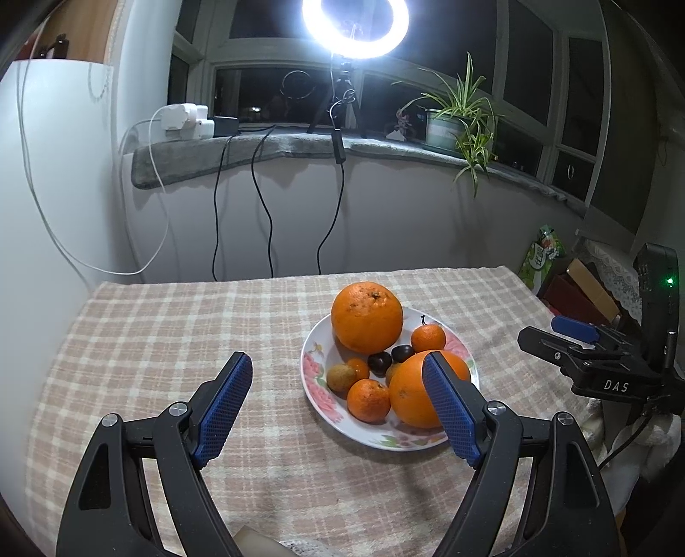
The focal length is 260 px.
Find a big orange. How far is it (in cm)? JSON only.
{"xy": [367, 320], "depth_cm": 23.5}
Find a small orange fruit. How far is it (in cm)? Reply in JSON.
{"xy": [367, 397], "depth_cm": 19.7}
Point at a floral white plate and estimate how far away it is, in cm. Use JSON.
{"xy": [322, 352], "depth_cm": 25.3}
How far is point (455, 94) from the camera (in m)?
0.526
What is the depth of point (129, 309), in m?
0.286
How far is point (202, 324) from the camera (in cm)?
29.1
